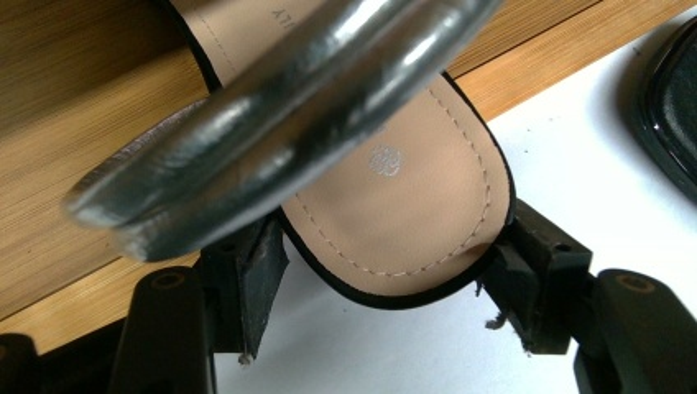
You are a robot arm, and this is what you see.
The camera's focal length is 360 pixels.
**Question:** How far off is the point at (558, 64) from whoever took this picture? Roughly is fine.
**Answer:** Roughly 14 cm from the viewpoint.

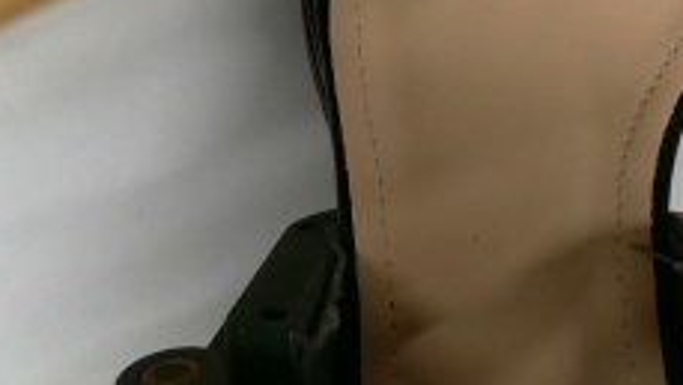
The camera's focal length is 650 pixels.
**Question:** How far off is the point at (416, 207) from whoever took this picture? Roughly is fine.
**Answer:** Roughly 9 cm from the viewpoint.

